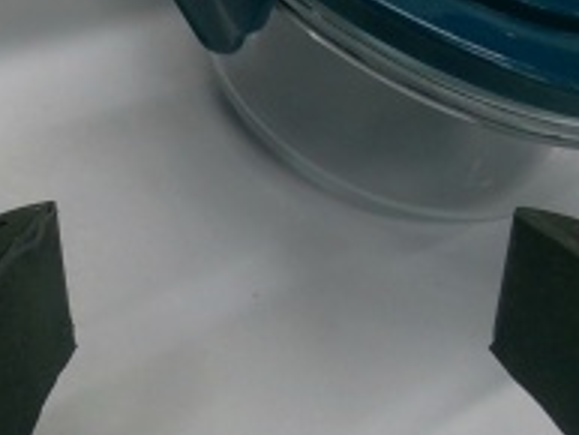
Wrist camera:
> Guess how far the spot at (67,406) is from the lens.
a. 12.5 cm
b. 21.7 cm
a
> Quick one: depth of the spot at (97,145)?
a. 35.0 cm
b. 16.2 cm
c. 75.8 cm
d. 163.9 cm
b
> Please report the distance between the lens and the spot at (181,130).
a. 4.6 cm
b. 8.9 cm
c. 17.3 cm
c
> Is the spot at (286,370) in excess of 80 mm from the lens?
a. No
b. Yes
b
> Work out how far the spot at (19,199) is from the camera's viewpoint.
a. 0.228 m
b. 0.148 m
b
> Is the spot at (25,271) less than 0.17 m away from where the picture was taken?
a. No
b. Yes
b
